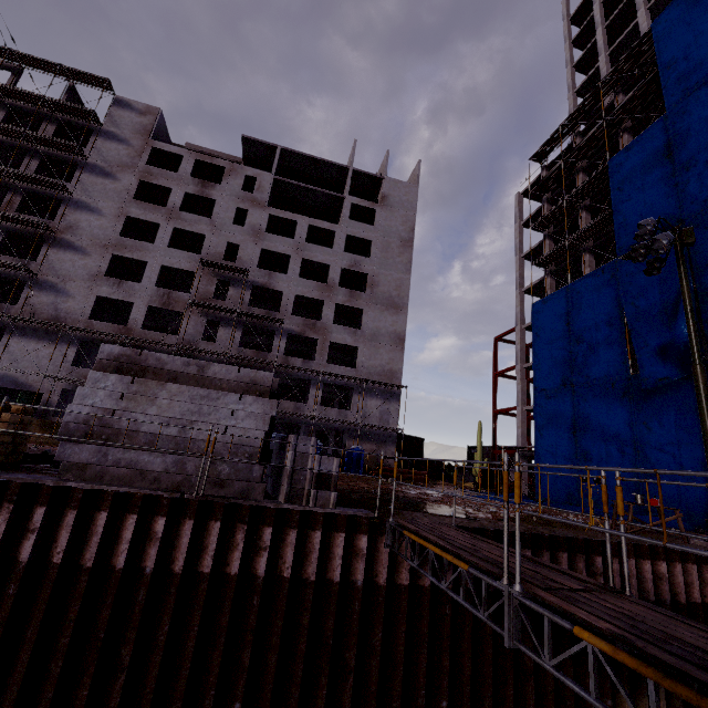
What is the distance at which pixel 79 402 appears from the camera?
7.44 metres

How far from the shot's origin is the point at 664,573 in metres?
8.98

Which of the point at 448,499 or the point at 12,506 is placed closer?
the point at 12,506

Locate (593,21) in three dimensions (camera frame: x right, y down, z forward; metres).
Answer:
(27.00, -37.47, 39.91)

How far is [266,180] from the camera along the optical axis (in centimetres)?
3644

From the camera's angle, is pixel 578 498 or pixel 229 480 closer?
pixel 229 480

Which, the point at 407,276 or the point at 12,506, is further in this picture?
the point at 407,276

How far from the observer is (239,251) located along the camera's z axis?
33.8m

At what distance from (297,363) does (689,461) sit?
26.7m

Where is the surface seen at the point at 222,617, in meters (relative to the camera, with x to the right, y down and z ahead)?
(-2.42, 4.86, 6.53)

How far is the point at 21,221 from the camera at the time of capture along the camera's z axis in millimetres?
28891

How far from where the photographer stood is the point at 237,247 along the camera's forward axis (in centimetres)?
3572

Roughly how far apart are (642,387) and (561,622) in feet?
71.0

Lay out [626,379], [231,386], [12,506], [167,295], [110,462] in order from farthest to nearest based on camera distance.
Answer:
1. [167,295]
2. [626,379]
3. [231,386]
4. [110,462]
5. [12,506]

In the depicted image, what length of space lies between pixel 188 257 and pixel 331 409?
19123 mm

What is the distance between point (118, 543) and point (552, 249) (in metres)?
33.5

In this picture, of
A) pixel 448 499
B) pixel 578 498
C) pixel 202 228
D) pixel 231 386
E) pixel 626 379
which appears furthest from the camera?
pixel 202 228

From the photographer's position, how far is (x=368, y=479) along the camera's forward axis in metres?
24.9

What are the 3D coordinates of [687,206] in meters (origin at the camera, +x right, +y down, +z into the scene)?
(18.46, -8.17, 19.59)

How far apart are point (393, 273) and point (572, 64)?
33048 mm

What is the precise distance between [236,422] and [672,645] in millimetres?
7458

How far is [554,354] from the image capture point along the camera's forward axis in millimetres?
27078

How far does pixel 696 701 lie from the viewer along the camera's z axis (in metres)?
2.20
